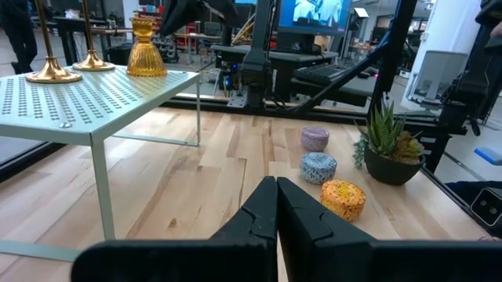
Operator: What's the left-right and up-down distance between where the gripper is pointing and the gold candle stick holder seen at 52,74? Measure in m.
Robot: 0.310 m left / 0.023 m up
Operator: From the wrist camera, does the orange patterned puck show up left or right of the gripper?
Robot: Right
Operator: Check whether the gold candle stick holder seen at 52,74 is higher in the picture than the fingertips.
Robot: Yes
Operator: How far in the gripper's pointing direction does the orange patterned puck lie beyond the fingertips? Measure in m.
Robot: 0.218 m
